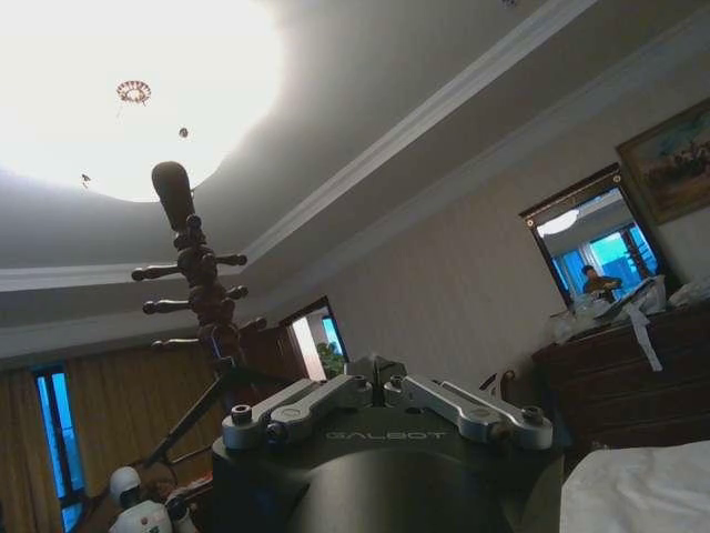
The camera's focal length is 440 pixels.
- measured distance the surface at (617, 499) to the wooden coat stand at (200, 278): 1.24 m.
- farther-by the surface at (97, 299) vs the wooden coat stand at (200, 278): 2.70 m.
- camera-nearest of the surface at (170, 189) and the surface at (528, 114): The surface at (170, 189).
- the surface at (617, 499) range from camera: 1.17 m.
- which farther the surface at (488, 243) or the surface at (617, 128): The surface at (488, 243).
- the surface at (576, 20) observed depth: 2.33 m.
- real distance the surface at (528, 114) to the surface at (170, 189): 3.03 m.
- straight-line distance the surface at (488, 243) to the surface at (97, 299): 3.38 m.
